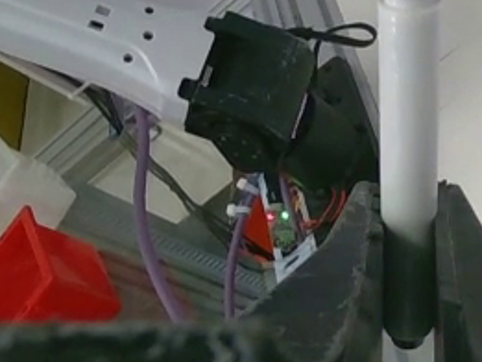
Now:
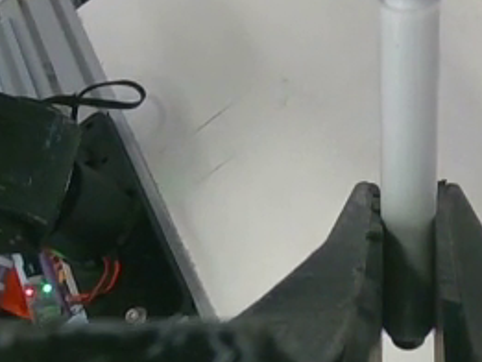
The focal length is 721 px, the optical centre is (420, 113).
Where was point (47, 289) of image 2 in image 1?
[284, 215]
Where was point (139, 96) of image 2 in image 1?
[371, 36]
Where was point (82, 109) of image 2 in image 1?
[321, 48]
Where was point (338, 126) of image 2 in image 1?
out of view
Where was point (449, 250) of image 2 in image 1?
on the gripper
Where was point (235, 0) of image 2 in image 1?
out of view
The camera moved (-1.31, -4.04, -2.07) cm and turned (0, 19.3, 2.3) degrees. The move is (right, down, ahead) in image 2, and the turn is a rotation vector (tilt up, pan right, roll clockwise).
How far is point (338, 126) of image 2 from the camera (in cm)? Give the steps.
Same point in image 1: out of view, so can't triangulate
Depth by eye ≈ 50.7 cm
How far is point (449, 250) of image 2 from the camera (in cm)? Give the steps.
Same point in image 1: it moves with the camera, so can't triangulate
Depth by eye ≈ 10.4 cm
